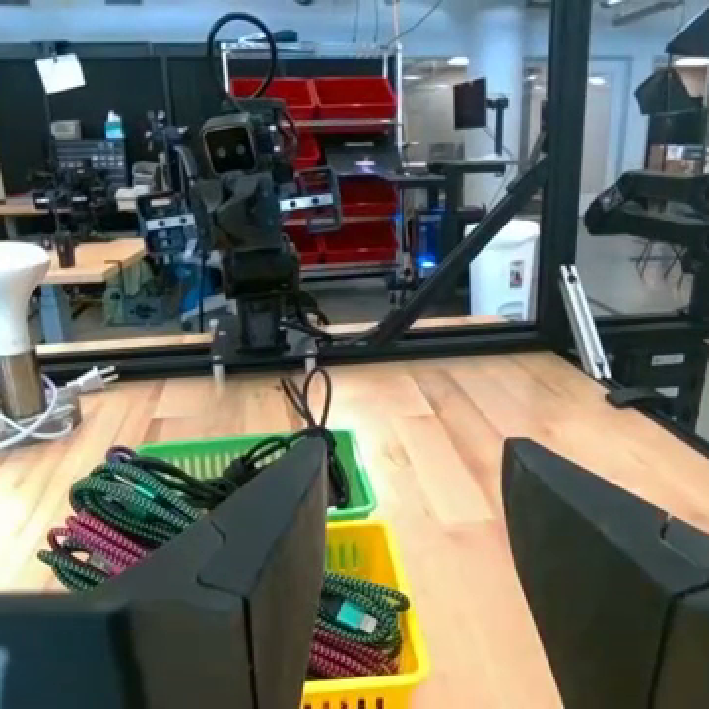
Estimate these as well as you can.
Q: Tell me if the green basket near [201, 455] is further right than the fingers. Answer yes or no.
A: No
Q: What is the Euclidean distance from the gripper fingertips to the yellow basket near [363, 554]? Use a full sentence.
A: Measured from the fingertips, the yellow basket near [363, 554] is 9.8 in away.
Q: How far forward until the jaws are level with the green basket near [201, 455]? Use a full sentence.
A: The approach depth from the fingertips to the green basket near [201, 455] is about 11.8 in.
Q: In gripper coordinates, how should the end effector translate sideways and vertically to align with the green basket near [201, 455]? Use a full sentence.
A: It's 4.9 in to the left and 6.3 in down in the gripper's frame.
